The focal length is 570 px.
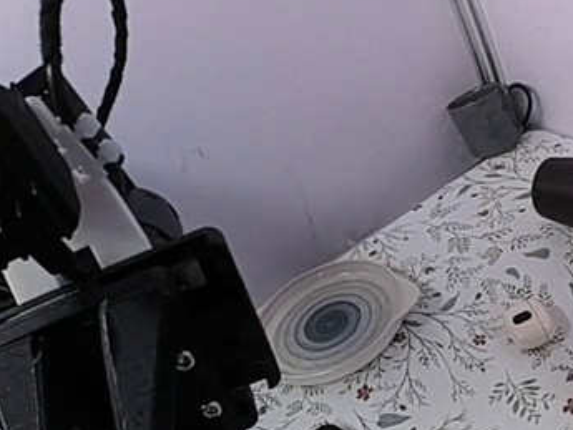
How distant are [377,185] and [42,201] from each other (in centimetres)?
71.9

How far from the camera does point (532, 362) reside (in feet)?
1.556

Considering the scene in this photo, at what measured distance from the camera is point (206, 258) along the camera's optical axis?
0.178 m

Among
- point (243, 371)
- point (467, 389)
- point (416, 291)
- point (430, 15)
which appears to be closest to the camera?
point (243, 371)

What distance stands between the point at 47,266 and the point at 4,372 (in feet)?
0.117

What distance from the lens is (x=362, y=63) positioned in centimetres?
76.3

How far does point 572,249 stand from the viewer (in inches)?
22.28

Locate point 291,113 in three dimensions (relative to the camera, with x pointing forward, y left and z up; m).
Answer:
(0.750, -0.007, 0.135)

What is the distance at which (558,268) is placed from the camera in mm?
554

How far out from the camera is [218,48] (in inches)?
27.04

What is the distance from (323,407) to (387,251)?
245mm

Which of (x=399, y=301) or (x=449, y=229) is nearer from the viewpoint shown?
(x=399, y=301)

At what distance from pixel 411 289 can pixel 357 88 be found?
12.29 inches

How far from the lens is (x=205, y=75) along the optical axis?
0.693 meters

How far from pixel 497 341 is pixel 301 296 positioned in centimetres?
26.1

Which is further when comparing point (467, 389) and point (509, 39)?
point (509, 39)

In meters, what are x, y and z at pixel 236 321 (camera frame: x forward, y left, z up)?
(0.183, 0.016, -0.035)

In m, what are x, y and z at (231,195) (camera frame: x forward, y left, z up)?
(0.756, 0.073, 0.027)

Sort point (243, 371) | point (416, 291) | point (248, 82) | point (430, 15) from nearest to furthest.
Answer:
1. point (243, 371)
2. point (416, 291)
3. point (248, 82)
4. point (430, 15)

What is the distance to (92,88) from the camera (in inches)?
25.41

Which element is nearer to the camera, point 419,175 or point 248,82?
point 248,82

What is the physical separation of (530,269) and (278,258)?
1.194 feet

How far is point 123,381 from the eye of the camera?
0.136 meters
